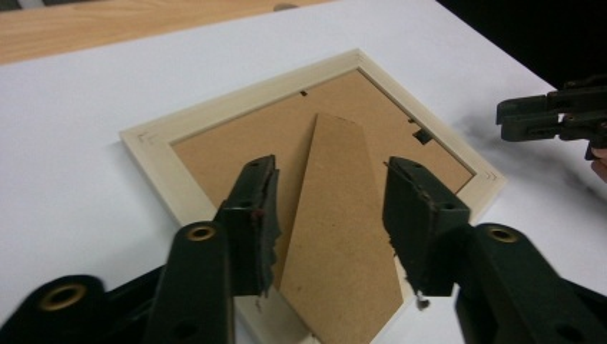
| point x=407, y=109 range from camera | 0.30 m. |
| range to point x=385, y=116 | 0.29 m. |
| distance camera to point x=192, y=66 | 0.29 m. |
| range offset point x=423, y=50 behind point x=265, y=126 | 0.16 m. |
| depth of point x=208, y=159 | 0.22 m. |
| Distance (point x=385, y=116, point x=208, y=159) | 0.17 m. |
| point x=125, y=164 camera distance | 0.22 m. |
